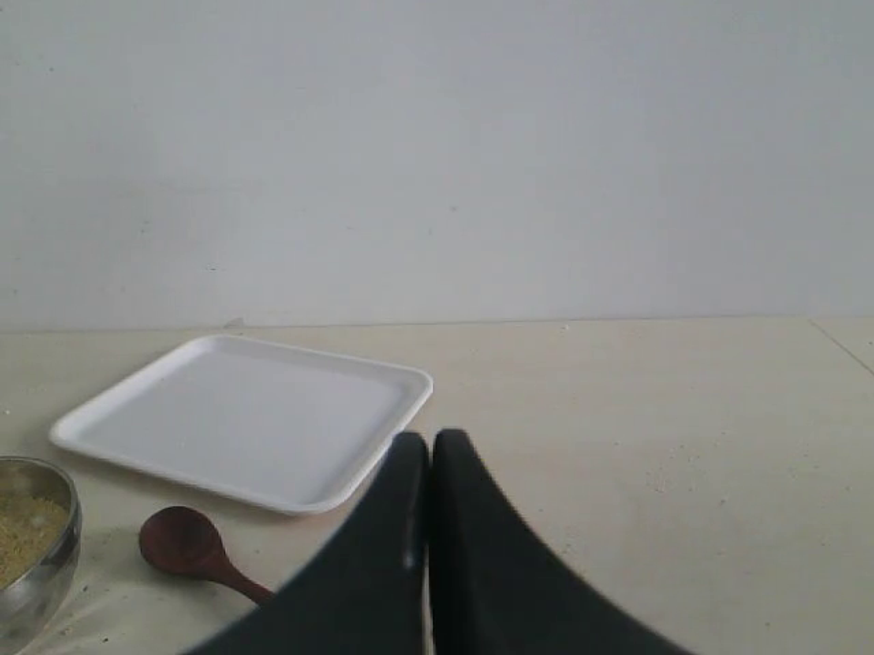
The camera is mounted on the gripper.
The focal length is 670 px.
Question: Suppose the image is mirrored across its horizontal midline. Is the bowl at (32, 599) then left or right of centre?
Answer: left

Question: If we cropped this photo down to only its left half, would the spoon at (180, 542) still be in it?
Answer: yes

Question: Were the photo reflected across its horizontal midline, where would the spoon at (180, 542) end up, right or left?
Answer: left

